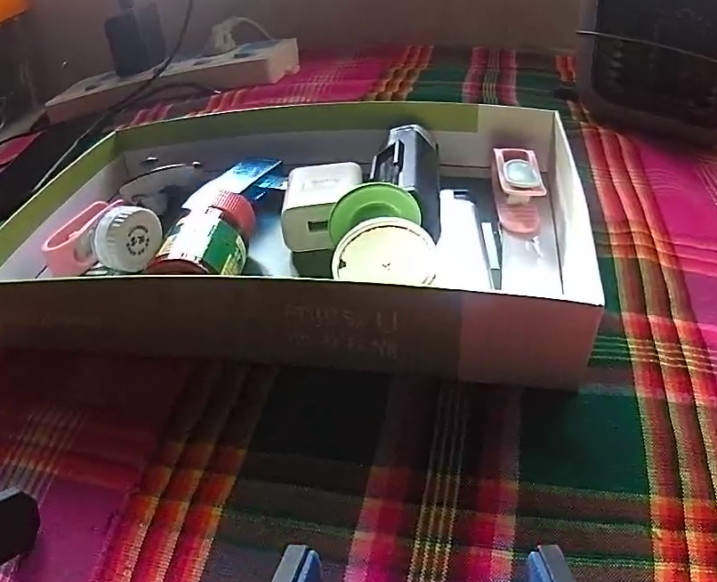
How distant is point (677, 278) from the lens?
19.6cm

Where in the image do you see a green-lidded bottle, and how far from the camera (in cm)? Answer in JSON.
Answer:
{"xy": [221, 242], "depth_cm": 19.5}

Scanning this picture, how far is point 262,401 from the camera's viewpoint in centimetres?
16.4

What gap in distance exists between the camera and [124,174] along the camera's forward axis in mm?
307

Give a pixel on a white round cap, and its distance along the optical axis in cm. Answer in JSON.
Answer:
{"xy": [127, 235], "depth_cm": 21.3}

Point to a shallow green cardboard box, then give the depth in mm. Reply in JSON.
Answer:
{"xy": [279, 332], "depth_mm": 163}

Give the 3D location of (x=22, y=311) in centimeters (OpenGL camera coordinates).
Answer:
(-12.7, 0.0, -18.1)

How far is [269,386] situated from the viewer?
0.17 metres

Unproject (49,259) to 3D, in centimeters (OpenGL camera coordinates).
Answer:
(-14.2, 2.2, -22.5)

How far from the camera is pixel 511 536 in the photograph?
0.12 m

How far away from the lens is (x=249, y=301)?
6.18 inches

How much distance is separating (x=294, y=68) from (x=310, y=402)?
396mm

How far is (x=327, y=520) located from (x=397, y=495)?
0.02 m

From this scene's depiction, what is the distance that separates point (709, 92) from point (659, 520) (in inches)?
11.28

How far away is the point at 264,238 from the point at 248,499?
0.406 feet

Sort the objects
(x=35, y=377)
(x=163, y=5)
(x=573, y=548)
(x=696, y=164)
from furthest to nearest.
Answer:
(x=163, y=5)
(x=696, y=164)
(x=35, y=377)
(x=573, y=548)

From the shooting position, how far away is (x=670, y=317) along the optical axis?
178mm

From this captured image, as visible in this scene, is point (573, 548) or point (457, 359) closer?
point (573, 548)

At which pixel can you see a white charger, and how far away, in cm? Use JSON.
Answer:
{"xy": [315, 204], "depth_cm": 21.1}

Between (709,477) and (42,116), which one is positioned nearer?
(709,477)

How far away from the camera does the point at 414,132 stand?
24.4 cm

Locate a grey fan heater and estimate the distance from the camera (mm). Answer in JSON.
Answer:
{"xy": [672, 43], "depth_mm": 277}
